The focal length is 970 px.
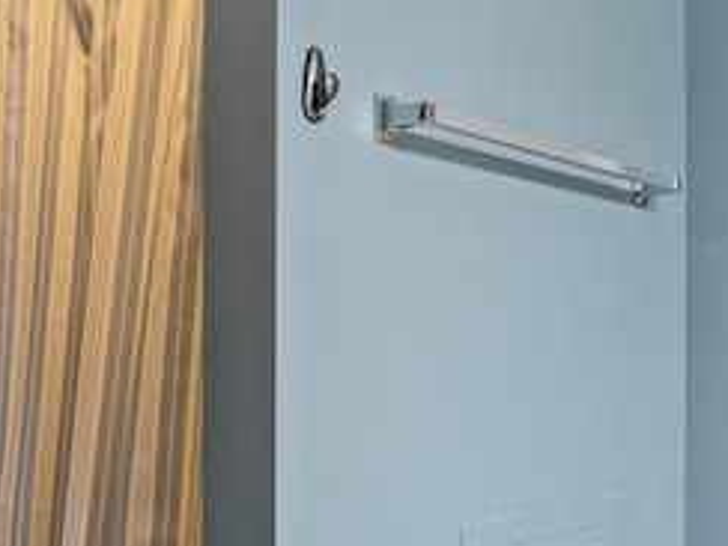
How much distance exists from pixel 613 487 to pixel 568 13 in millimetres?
753

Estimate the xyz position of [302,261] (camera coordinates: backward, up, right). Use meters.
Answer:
(-1.12, 0.01, -0.06)

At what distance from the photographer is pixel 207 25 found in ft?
3.97

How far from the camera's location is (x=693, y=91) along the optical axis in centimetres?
173

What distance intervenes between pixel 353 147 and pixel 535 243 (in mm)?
373

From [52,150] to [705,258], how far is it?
111cm

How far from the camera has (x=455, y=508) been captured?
1263mm

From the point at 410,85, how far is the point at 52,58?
72 cm

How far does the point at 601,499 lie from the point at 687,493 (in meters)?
0.28

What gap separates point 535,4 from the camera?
1464 millimetres

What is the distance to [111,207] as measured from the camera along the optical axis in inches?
59.4

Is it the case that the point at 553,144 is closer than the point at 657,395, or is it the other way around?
the point at 553,144

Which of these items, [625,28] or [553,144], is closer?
[553,144]

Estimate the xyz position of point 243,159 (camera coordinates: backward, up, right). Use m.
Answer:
(-1.14, 0.12, -0.12)

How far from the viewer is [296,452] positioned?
109cm

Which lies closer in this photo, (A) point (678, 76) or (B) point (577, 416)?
(B) point (577, 416)

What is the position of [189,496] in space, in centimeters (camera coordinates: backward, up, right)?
(-130, -29, -22)

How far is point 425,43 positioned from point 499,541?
0.67 meters

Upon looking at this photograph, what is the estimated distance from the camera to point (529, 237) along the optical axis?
1416 mm

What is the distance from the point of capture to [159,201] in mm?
1417

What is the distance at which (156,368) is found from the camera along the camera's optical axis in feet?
4.53
